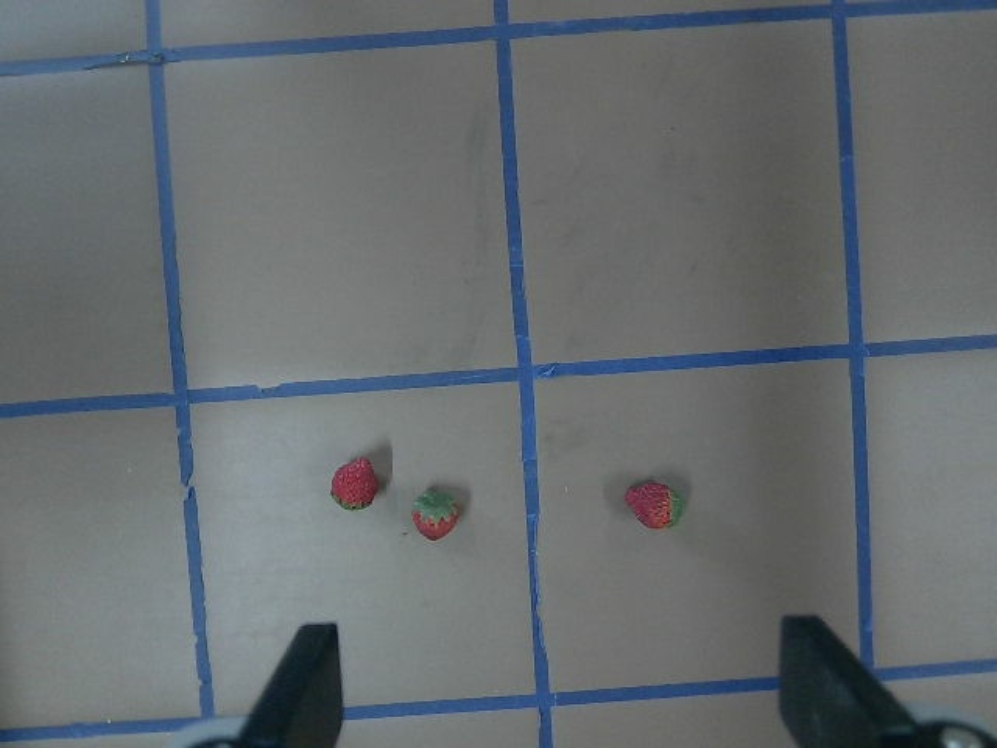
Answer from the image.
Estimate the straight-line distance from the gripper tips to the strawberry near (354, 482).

34.6 centimetres

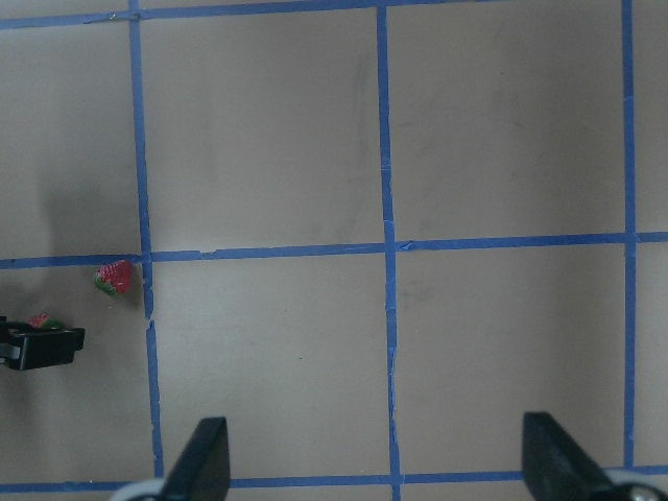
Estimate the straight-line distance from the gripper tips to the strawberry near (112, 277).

37.4 centimetres

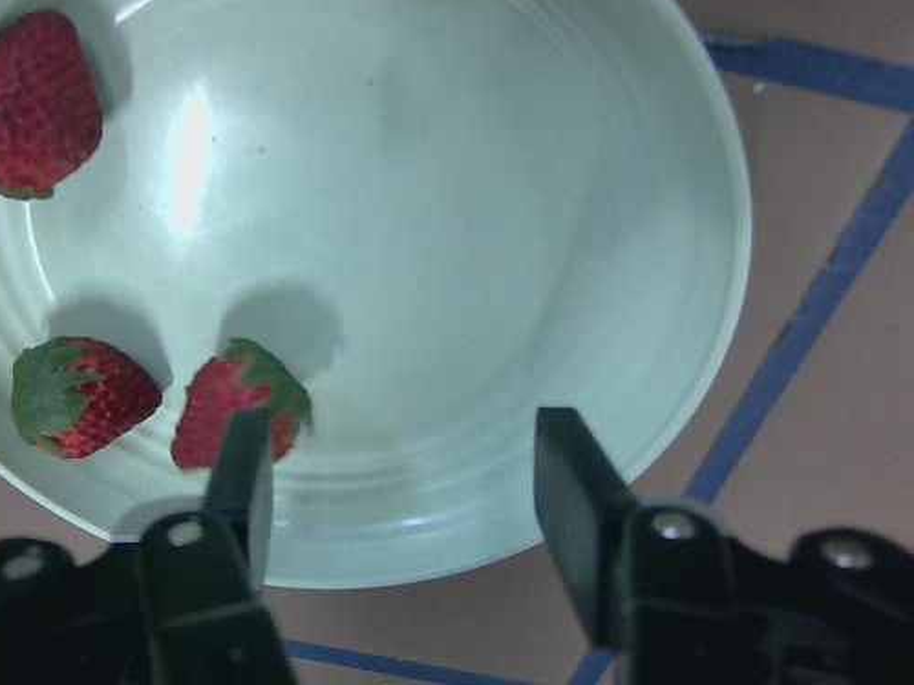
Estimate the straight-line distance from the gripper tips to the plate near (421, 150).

6.9 centimetres

